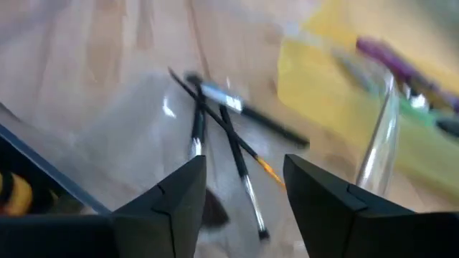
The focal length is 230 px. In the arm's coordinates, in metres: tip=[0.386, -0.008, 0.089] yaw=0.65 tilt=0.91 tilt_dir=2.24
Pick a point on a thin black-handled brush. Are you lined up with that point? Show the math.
Thin black-handled brush: pixel (263, 235)
Going straight down, the gripper lands at: (245, 214)
Offset right in the image ≈ 0.014 m
Offset up in the image ≈ -0.017 m
Image right, in the arm's axes = (cos(yaw), sin(yaw)) = (cos(0.65), sin(0.65)) = (0.796, 0.605)
Image up, in the arm's axes = (-sin(yaw), cos(yaw)) = (-0.605, 0.796)
Move = offset right × image right + offset up × image up = 0.014 × (0.796, 0.605) + (-0.017) × (-0.605, 0.796) = (0.021, -0.005) m
Goal = tip + move = (0.386, -0.008) + (0.021, -0.005) = (0.407, -0.013) m
Distance to move = √(0.021² + (-0.005)²) = 0.022 m
Lined up (within 0.02 m)? 0.022 ≥ 0.02, so no
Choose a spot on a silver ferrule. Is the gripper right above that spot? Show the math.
Silver ferrule: pixel (214, 93)
Going straight down, the gripper lands at: (245, 214)
Offset right in the image ≈ -0.029 m
Offset up in the image ≈ 0.127 m
Image right, in the arm's axes = (cos(yaw), sin(yaw)) = (cos(0.65), sin(0.65)) = (0.796, 0.605)
Image up, in the arm's axes = (-sin(yaw), cos(yaw)) = (-0.605, 0.796)
Move = offset right × image right + offset up × image up = -0.029 × (0.796, 0.605) + 0.127 × (-0.605, 0.796) = (-0.100, 0.084) m
Goal = tip + move = (0.386, -0.008) + (-0.100, 0.084) = (0.286, 0.076) m
Distance to move = √((-0.100)² + 0.084²) = 0.131 m
Lined up (within 0.02 m)? 0.131 ≥ 0.02, so no
